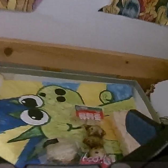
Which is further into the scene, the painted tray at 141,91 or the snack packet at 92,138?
painted tray
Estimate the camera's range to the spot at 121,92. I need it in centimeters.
48.5
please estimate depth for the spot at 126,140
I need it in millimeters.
333
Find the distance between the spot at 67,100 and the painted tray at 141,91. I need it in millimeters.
178
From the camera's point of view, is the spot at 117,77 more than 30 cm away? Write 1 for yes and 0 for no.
1
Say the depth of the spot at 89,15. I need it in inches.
19.2
